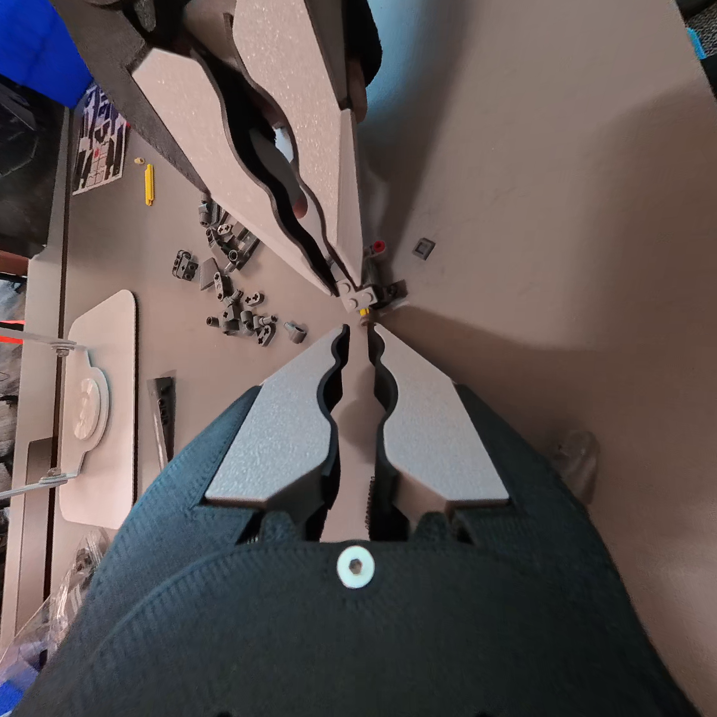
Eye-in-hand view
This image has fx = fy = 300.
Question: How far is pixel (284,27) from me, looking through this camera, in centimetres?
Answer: About 9.1 centimetres.

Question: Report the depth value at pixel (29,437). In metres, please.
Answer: About 0.422 metres.

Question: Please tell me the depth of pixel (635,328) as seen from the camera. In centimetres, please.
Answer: About 10.5 centimetres.

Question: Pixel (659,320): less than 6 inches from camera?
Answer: Yes.

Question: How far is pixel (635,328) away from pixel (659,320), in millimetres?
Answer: About 7 millimetres.

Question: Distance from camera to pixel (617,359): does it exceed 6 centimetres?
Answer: Yes.

